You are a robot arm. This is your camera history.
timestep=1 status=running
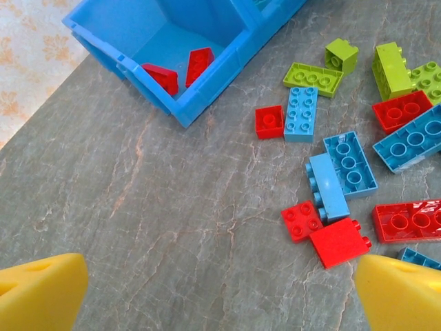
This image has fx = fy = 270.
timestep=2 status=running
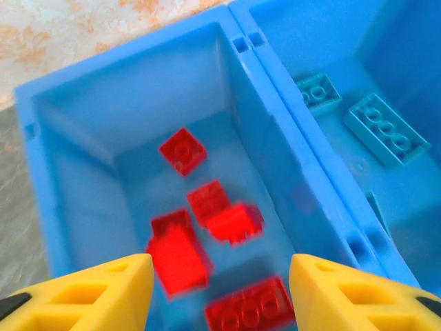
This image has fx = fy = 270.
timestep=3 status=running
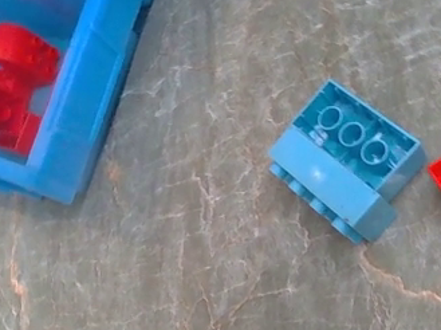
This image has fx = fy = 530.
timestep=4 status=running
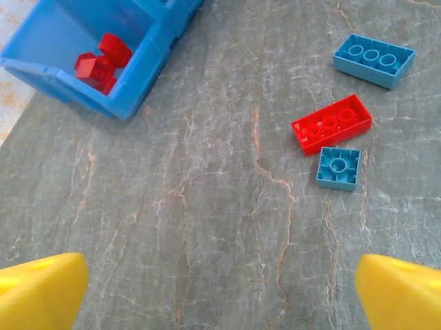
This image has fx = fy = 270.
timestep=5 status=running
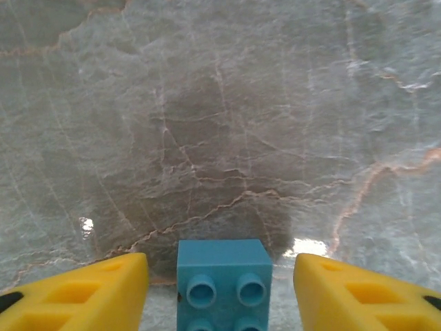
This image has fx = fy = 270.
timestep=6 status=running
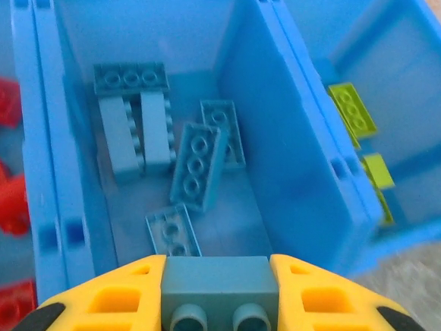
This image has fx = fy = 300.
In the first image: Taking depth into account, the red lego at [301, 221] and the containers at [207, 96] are 188 millimeters apart.
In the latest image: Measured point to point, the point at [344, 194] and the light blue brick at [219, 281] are 120 millimeters apart.
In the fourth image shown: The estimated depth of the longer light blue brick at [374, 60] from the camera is 256 millimeters.
